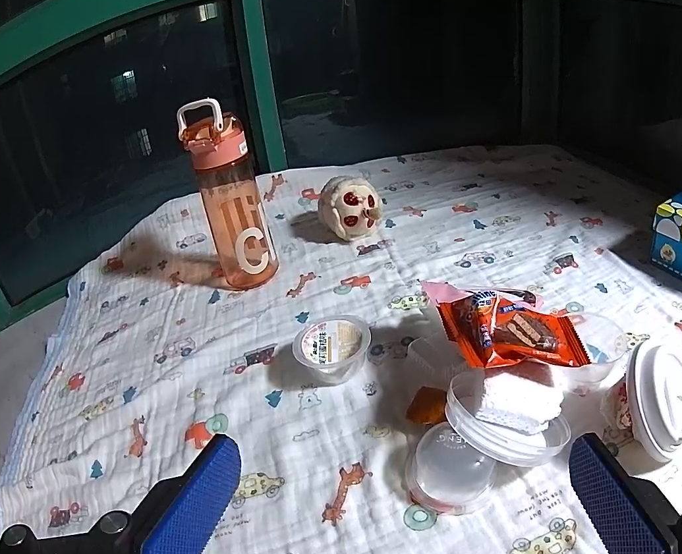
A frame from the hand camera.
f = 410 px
Of the white lid at (659,396) and the small jelly cup at (331,347), the one nearer the lens is the white lid.
Of the skull toy at (350,209) and the white foam block at (508,416), the one nearer the lens is the white foam block.
Of the orange snack wrapper at (508,331) and the spot at (503,36), the one nearer the lens is the orange snack wrapper at (508,331).
Of the spot at (557,432) and the spot at (563,116), the one nearer the lens is the spot at (557,432).
Of the spot at (56,370) and the spot at (380,53), the one nearer the lens is the spot at (56,370).
Of the spot at (677,53) and the spot at (172,471), the one nearer the lens is the spot at (172,471).
The straight-line distance between the skull toy at (350,209) and the orange snack wrapper at (508,331) is 31 cm.
